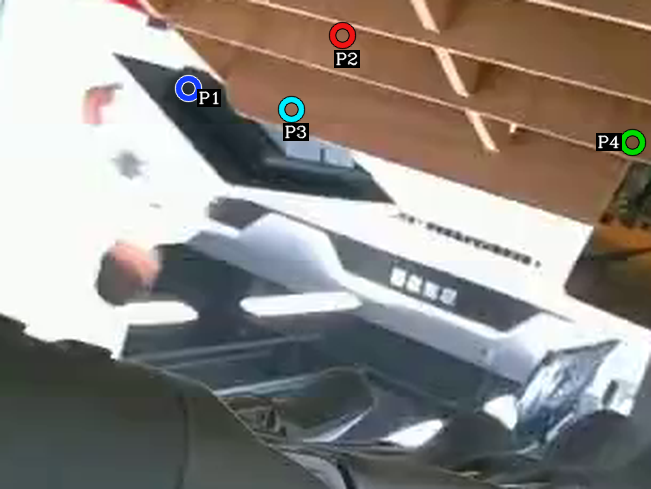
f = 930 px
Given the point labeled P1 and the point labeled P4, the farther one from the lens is the point labeled P1.
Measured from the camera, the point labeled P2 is 0.238 metres away.
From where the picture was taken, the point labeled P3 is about 0.275 metres away.
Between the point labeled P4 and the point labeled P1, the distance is 1.323 metres.
